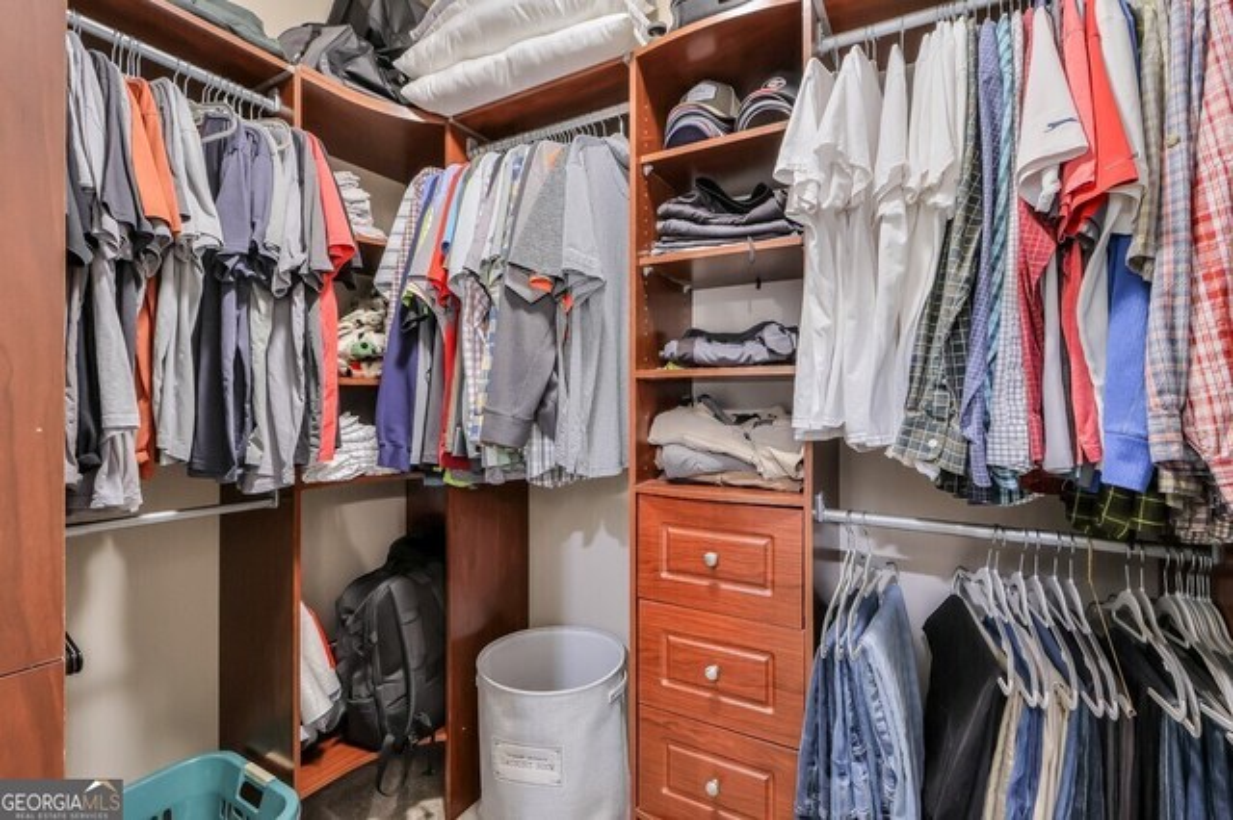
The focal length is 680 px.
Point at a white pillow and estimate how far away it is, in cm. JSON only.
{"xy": [523, 66], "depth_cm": 168.0}
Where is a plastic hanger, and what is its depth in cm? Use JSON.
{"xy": [1077, 638], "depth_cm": 120.4}
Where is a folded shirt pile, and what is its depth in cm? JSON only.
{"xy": [729, 447], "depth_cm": 157.2}
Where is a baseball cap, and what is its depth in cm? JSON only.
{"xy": [702, 114], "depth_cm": 157.2}
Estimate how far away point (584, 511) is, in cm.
214.8
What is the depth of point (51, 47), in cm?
90.6
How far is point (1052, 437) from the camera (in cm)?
110.9
